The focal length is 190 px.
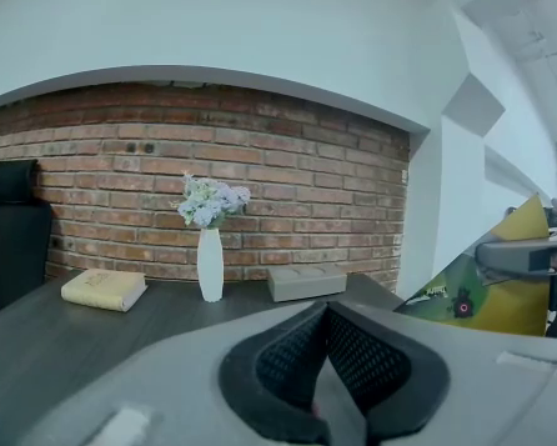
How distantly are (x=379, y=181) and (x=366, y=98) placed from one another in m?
0.35

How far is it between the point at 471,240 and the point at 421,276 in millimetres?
354

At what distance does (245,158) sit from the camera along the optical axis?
0.64 m

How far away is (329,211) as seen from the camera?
70.6 centimetres

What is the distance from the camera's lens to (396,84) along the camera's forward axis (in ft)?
1.72

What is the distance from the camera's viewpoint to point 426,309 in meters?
0.17

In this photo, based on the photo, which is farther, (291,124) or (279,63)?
(291,124)

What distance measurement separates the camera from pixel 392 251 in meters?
0.78

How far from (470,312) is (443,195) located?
662mm

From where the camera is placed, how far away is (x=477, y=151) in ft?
1.87

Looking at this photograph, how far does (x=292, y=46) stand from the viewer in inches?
18.29

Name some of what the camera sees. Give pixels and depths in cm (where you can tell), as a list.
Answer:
- grey box (307, 280): 56.0 cm
- pale book (103, 290)

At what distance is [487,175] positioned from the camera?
0.85 m

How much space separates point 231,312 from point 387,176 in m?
0.79

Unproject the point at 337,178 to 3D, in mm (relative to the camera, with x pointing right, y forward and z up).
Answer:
(227, 692, 177)

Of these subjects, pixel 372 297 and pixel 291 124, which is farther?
pixel 291 124

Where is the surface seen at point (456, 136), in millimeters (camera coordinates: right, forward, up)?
(758, 539, 380)

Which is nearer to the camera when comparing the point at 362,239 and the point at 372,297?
the point at 372,297
